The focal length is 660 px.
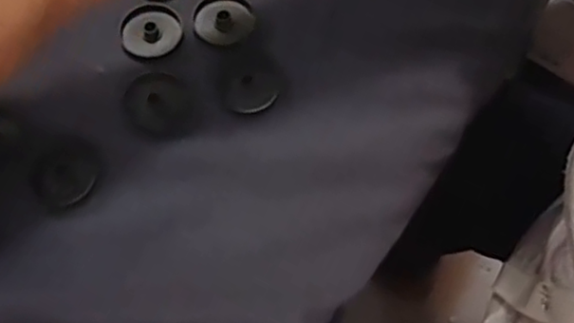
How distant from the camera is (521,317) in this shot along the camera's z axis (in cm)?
35.4

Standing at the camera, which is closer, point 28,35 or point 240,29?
point 28,35

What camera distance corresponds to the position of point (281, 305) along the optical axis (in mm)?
300

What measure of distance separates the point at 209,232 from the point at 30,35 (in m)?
0.122

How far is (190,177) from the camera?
0.320 m

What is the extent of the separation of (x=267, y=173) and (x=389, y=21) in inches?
4.18

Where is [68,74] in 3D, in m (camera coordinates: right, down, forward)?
(-0.112, -0.045, 0.333)

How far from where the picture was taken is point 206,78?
0.336 meters

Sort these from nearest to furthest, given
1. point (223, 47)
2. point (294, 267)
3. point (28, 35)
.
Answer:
1. point (28, 35)
2. point (294, 267)
3. point (223, 47)

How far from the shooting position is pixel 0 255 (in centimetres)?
29.2

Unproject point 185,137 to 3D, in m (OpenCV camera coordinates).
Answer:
(-0.051, -0.012, 0.326)

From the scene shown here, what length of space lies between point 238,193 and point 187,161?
0.099ft

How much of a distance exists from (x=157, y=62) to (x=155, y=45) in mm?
11

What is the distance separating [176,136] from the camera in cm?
32.6

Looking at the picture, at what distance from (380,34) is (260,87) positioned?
0.071 metres

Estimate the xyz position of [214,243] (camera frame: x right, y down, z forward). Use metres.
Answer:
(-0.034, 0.038, 0.309)

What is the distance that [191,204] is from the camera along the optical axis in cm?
31.5

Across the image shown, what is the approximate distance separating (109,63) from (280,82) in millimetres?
89

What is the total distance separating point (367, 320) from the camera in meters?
0.728

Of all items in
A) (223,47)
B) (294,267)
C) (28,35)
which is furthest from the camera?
(223,47)

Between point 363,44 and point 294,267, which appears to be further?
point 363,44

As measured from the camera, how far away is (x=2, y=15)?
23.0 centimetres

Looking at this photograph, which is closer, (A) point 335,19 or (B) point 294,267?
(B) point 294,267
